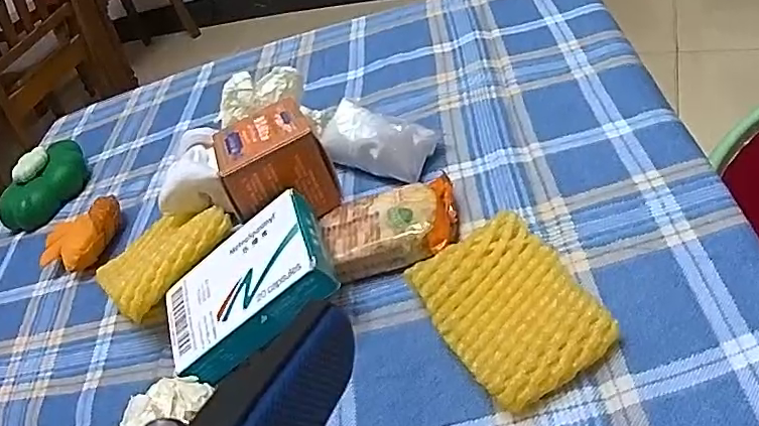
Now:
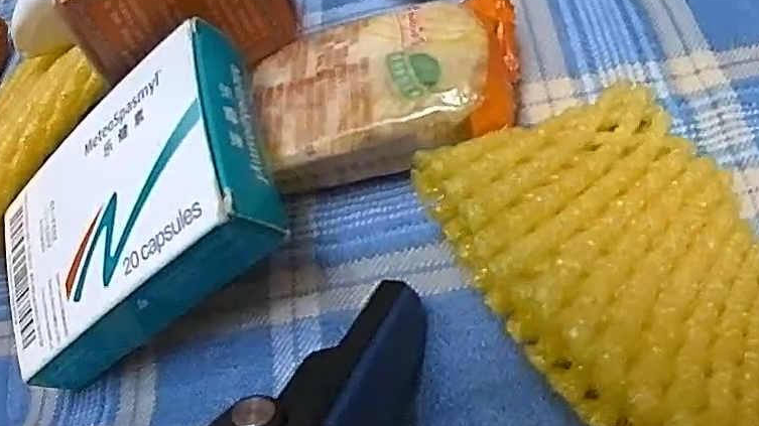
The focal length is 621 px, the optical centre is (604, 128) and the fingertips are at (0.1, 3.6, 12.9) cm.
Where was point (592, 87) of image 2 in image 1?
[494, 221]
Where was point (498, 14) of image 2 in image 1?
[445, 189]
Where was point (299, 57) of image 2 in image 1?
[343, 213]
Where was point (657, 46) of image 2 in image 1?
[532, 199]
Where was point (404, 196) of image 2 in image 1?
[398, 280]
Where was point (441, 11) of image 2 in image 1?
[414, 188]
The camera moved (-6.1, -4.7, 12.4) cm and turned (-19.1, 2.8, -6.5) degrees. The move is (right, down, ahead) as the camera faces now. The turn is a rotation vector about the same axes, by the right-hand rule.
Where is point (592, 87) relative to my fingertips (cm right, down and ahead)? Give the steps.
In image 1: (494, 221)
Lens distortion: small
Corrected for the turn = (494, 221) rotated by (19.1, -2.8, 6.5) degrees = (463, -3)
Disparity in x = 463 − 592 = -129 px
Pixels from centre = 463 − 604 = -141 px
Depth = (focal length × move right − pixels from centre × move ahead) / disparity = (621 × (-6.1) − (-141) × 12.4) / (-129) = (-3788.1 − (-1748.4)) / (-129) = -2039.7 / (-129) = 15.8 cm
Right of the camera = (x − centre x) × depth / focal length = (592 − 604) × 15.8 / 621 = -0.3 cm
Down from the camera = (y − centre y) × depth / focal length = (87 − 128) × 15.8 / 621 = -1.0 cm
Offset = (right, down, depth) − fingertips = (-0.3, -1.0, 15.8) − (0.1, 3.6, 12.9) = (-0.4, -4.6, 2.9) cm
Is that point where the fingertips would close? no
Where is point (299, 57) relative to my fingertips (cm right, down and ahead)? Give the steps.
In image 1: (343, 213)
Lens distortion: too large to triangulate
Estimated depth ≈ 13.5 cm
Right of the camera ≈ -7.3 cm
Down from the camera ≈ -1.7 cm
Offset = (right, down, depth) − fingertips = (-7.3, -1.7, 13.5) − (0.1, 3.6, 12.9) = (-7.4, -5.3, 0.6) cm
Is that point where the fingertips would close? no
